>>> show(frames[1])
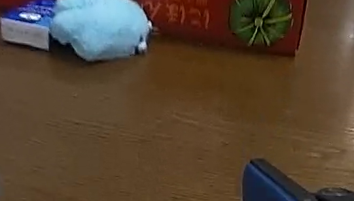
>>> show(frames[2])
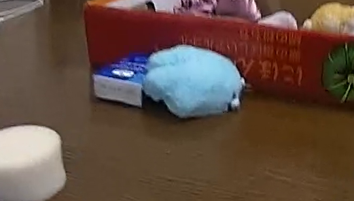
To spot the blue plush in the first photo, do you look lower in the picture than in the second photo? no
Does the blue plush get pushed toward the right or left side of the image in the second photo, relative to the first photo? right
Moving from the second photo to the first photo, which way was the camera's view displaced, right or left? right
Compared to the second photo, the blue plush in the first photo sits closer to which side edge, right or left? left
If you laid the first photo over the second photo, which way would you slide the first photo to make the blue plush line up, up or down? down
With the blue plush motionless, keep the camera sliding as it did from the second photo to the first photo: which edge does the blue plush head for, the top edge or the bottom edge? the top edge
